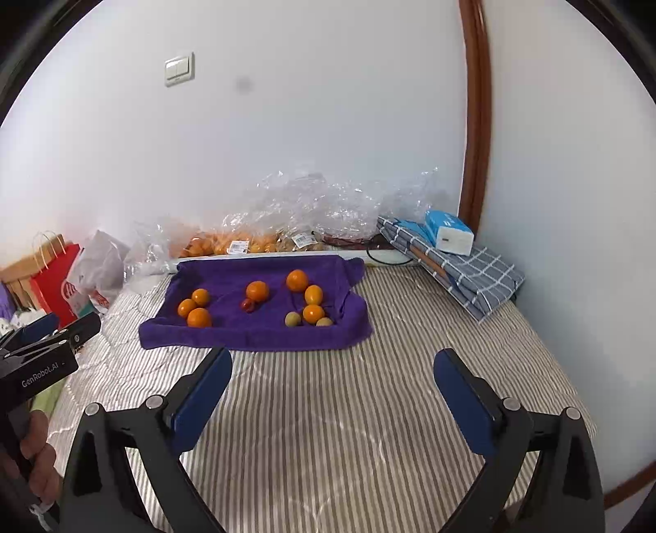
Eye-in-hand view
### Taking 76 cm as the threshold, is the blue box at pixel x=451, y=234 beyond it from the camera? Write 1 for yes and 0 for no.
0

### Hey, which is nearer the camera, the purple towel at pixel x=254, y=336 or the small red fruit at pixel x=247, y=304?
The purple towel.

### Estimate the distance from the camera to the spot at pixel x=320, y=469. Answer in cm.
21.1 cm.

